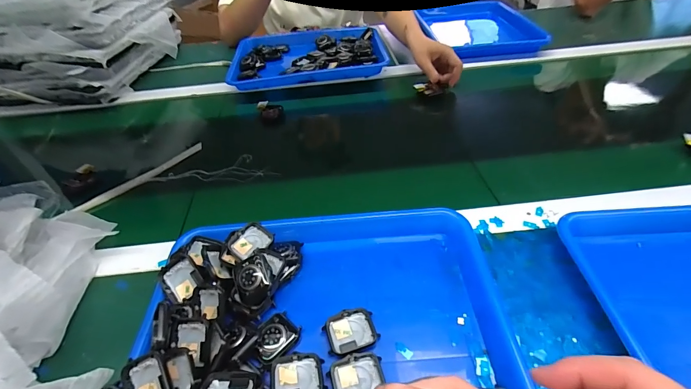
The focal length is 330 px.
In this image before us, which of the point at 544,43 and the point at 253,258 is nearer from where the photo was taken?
the point at 253,258

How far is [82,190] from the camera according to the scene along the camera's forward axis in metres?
0.49

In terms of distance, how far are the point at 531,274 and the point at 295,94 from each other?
0.54m

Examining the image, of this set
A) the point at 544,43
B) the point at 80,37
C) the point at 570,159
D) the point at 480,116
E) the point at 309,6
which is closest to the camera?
the point at 570,159

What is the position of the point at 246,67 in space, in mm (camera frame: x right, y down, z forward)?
(-209, -270, 711)

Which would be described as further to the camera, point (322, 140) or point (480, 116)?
point (480, 116)

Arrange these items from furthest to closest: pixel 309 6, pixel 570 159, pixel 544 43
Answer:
1. pixel 309 6
2. pixel 544 43
3. pixel 570 159

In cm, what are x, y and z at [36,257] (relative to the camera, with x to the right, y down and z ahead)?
(-29.8, 6.1, 32.3)

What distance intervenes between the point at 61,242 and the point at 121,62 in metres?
0.49

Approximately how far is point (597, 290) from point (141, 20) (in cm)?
93.4

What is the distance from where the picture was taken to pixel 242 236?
0.37m

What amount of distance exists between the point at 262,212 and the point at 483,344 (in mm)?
459

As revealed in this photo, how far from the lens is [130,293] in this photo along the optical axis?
364mm

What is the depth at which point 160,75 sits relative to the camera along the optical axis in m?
0.79

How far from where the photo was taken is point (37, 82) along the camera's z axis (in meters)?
0.64

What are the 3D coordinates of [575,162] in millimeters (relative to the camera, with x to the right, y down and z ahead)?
(322, -44, 468)

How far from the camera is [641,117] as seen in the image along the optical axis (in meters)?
0.95

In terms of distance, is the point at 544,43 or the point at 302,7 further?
the point at 302,7

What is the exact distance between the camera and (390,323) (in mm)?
321

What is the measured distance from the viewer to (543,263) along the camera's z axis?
0.37 metres

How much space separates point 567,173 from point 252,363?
463 mm

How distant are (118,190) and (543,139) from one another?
1.35 metres

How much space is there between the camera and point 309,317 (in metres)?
0.33
